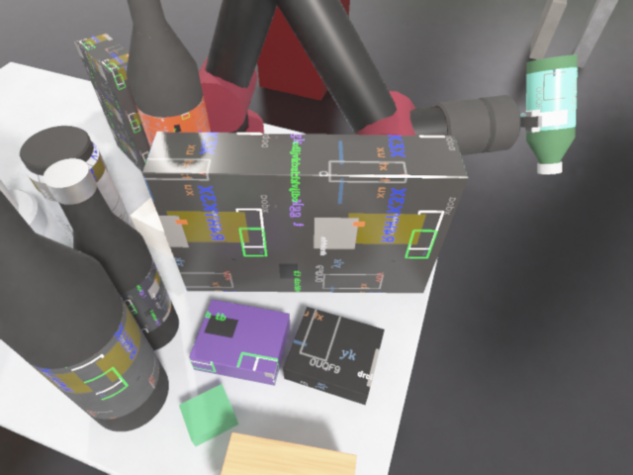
(1) Quick one: depth of the block at (208, 415)? (Unit: centimetres) Just the number.
Solution: 41.8
(2) Quick one: depth of the bottle at (114, 249)? (Unit: centimetres) Just the number.
Solution: 36.4
(3) Quick one: depth of the box at (240, 341)? (Unit: centimetres) Just the number.
Solution: 45.7
(4) Quick one: depth of the surface at (325, 326)? (Unit: centimetres) Just the number.
Solution: 47.2
(5) Quick one: depth of the surface at (77, 200)? (Unit: centimetres) Just the number.
Solution: 32.2
(6) Quick one: depth of the surface at (34, 346)? (Unit: centimetres) Just the number.
Solution: 28.5
